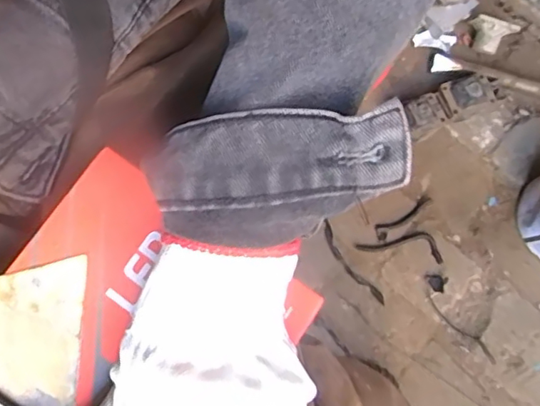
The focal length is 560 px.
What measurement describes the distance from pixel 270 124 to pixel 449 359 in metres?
0.70

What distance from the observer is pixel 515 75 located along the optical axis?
34.78 inches

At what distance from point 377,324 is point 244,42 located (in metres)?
0.65

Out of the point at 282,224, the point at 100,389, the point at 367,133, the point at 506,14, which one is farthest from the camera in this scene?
the point at 506,14

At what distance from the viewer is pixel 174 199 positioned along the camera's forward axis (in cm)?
24.1

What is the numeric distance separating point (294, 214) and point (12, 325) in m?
0.17

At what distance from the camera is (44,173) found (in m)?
0.36

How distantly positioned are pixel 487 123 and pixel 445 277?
25.4cm

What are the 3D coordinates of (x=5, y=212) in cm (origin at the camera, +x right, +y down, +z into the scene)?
(-18.0, 0.6, 37.3)

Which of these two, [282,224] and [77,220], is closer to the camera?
[282,224]

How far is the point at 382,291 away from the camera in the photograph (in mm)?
832

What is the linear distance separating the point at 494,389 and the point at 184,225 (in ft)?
2.36

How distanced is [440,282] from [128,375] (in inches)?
26.03

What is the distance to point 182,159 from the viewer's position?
9.39 inches

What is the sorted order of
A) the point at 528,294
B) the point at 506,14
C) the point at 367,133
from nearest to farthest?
the point at 367,133 → the point at 528,294 → the point at 506,14

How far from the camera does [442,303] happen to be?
844 mm

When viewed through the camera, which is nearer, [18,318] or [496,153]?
[18,318]

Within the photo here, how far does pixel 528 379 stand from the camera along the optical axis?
827mm

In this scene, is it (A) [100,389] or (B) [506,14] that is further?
(B) [506,14]

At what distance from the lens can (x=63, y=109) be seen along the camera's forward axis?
1.121 ft

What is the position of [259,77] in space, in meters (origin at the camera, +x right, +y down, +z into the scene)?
(-0.005, -0.053, 0.231)

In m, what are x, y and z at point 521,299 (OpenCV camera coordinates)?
(0.366, 0.137, 0.847)

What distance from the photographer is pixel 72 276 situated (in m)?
0.30
